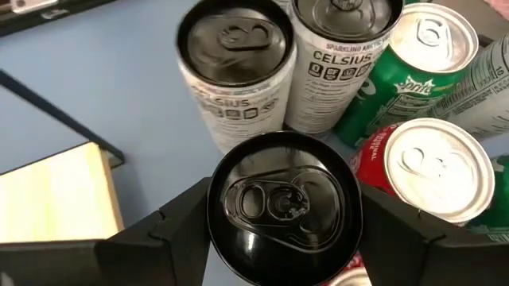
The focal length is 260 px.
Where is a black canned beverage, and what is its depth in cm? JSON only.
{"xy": [235, 46], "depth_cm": 11.7}
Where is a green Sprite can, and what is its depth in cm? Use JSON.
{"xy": [417, 72], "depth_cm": 14.8}
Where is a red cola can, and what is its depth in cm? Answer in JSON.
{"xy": [421, 160], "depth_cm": 13.0}
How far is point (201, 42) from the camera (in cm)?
12.0
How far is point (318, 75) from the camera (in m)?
0.140
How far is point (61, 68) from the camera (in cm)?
29.5
